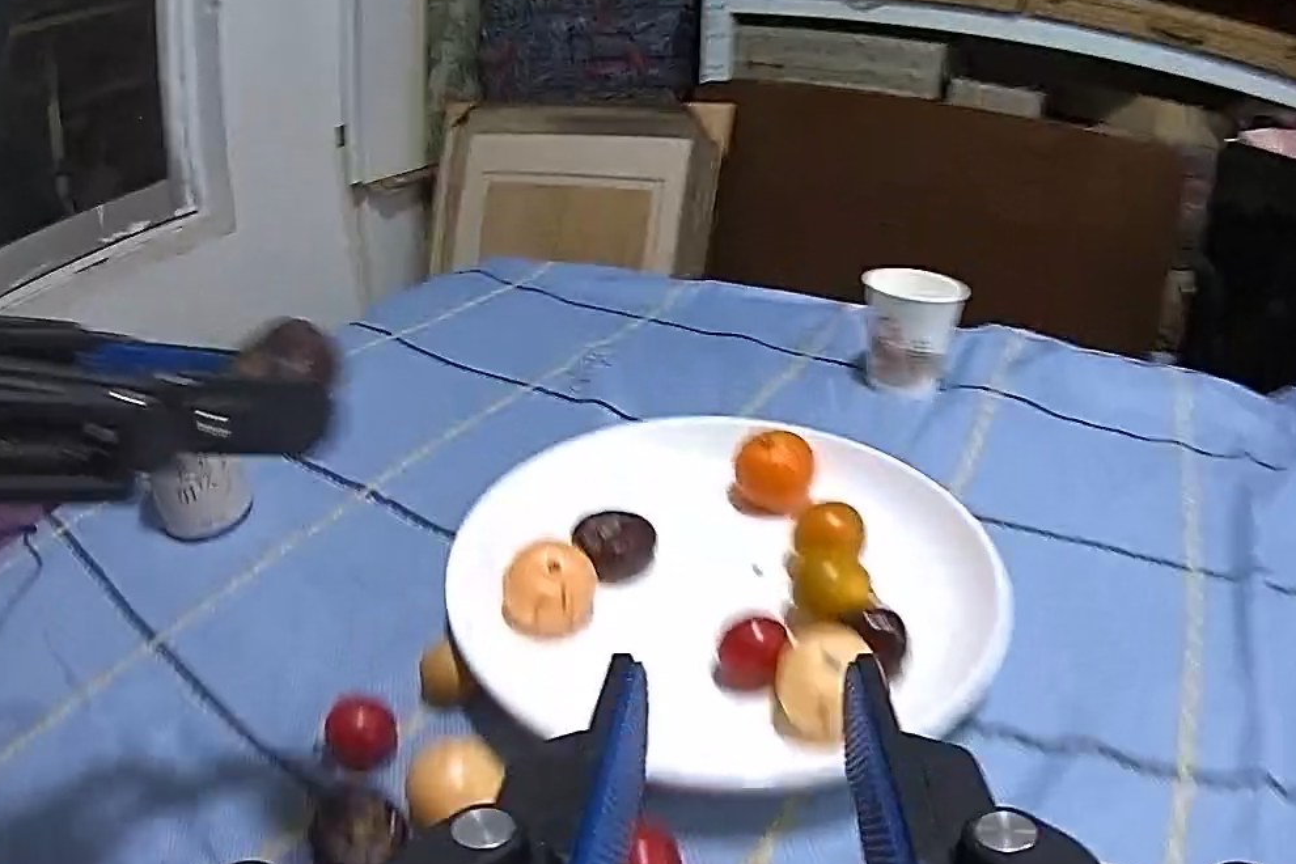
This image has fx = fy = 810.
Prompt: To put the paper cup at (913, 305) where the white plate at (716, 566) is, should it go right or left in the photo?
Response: left

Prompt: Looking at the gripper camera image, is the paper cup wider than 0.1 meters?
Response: no

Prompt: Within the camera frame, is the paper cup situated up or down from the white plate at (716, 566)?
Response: up

